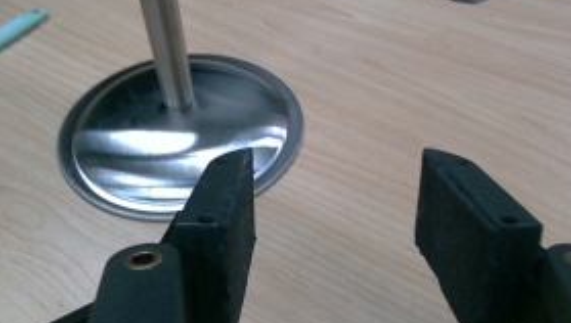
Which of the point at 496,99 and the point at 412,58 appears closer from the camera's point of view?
the point at 496,99

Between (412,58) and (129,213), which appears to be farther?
(412,58)

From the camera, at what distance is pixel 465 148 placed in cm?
26.7

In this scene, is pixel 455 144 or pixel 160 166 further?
pixel 455 144

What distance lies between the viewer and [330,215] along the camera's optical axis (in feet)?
0.764

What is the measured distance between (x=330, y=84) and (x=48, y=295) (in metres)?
0.207

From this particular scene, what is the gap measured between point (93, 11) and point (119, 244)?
238 millimetres

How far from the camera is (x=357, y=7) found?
38.1 centimetres

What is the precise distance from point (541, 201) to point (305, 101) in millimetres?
152

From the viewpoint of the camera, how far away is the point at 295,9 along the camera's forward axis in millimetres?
378

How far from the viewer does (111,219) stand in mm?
230

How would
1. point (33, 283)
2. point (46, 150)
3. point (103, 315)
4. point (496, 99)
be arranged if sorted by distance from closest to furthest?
point (103, 315) → point (33, 283) → point (46, 150) → point (496, 99)

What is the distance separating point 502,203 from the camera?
0.250 ft

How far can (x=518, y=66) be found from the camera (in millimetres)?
326

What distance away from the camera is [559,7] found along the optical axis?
1.271ft

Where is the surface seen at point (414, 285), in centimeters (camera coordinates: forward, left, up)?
(20.6, -6.0, -5.8)

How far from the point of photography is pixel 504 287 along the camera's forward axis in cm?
7.2

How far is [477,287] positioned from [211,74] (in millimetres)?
254

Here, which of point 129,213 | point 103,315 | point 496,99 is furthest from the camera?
point 496,99

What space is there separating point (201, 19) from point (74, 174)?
178 mm

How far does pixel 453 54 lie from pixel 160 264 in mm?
319

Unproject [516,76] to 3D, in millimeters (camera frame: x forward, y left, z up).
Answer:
(317, -169, 62)

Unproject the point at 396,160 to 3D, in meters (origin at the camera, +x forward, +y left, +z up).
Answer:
(0.260, -0.065, 0.001)
